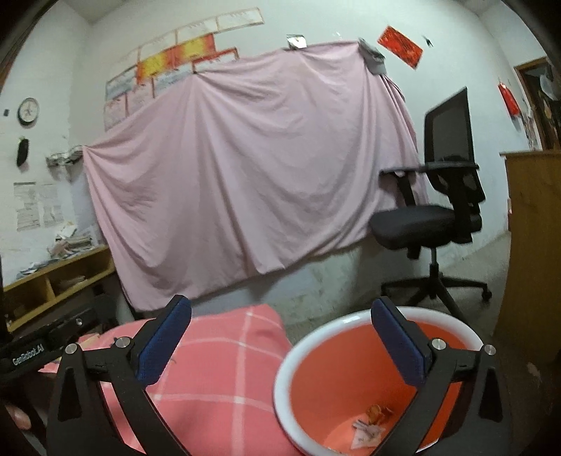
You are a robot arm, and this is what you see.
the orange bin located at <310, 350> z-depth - 290 millimetres
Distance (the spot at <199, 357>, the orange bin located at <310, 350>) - 163 millimetres
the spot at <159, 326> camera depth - 76 millimetres
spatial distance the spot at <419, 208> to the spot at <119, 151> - 1622 millimetres
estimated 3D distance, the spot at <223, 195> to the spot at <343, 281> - 760 millimetres
